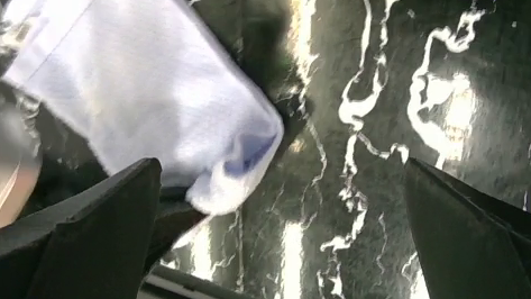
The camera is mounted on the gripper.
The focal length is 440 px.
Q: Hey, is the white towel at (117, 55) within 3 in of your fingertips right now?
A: No.
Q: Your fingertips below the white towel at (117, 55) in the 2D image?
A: Yes.
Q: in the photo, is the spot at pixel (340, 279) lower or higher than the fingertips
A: Lower.
